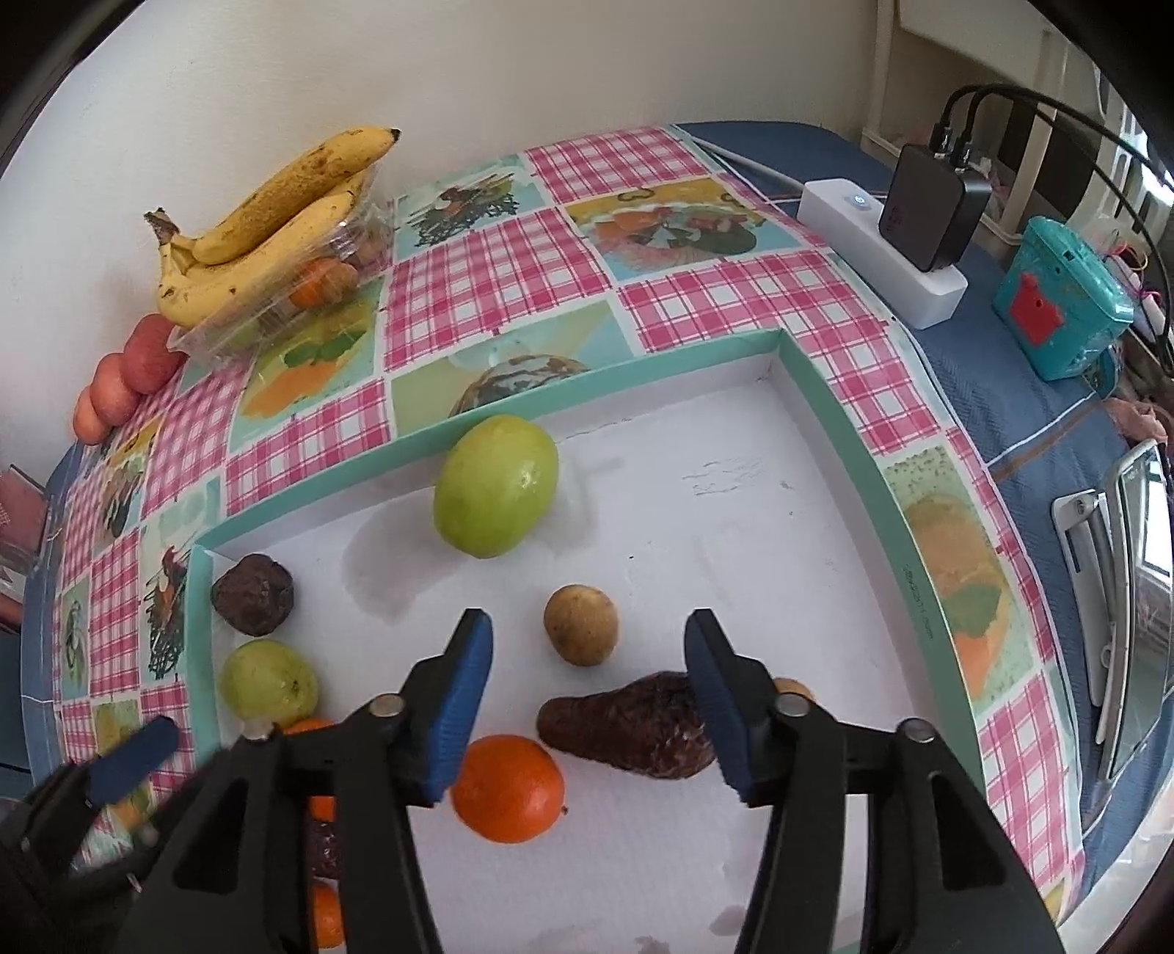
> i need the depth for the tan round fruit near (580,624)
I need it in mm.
The camera is 135 mm from the tan round fruit near (580,624).
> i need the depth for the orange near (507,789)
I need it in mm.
The camera is 108 mm from the orange near (507,789).
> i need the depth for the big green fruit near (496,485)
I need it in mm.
The camera is 141 mm from the big green fruit near (496,485).
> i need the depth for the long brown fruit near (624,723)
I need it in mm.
The camera is 113 mm from the long brown fruit near (624,723).
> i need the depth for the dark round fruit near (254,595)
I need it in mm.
The camera is 145 mm from the dark round fruit near (254,595).
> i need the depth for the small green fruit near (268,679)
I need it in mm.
The camera is 126 mm from the small green fruit near (268,679).
